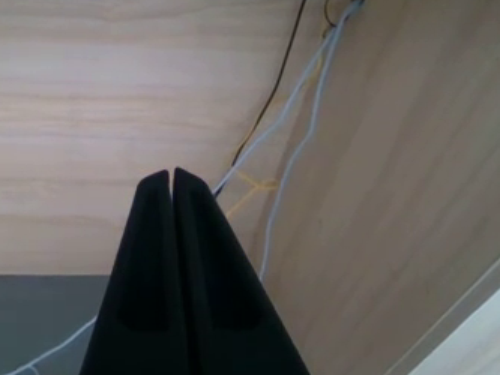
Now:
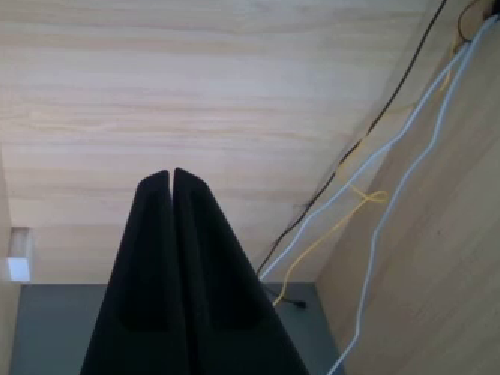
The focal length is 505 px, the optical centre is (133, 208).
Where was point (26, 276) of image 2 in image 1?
out of view
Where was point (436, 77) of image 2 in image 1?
[314, 63]
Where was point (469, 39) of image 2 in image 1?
[334, 24]
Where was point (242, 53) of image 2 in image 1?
[115, 40]
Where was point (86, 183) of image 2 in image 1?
out of view
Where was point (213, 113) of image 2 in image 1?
[99, 101]
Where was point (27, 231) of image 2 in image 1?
out of view
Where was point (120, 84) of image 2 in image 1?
out of view
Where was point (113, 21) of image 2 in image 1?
out of view
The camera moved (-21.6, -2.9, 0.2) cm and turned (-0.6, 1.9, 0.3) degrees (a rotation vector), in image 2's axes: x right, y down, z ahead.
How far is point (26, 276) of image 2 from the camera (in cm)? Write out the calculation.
Same point in image 1: out of view, so can't triangulate
Estimated depth ≈ 95.9 cm
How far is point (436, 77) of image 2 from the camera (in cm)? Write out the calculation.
Same point in image 1: (314, 63)
Lens distortion: small
Without the rotation = (314, 63) rotated by (0.6, -1.9, -0.3) degrees = (295, 58)
Parallax in x = 295 − 436 = -141 px
Pixels from centre = 295 − 133 = 162 px
Depth = (focal length × move right − pixels from centre × move ahead) ÷ parallax = (505 × (-21.6) − 162 × 0.2) ÷ (-141) = (-10908 − 32.4) ÷ (-141) = -10940.4 ÷ (-141) = 77.6 cm
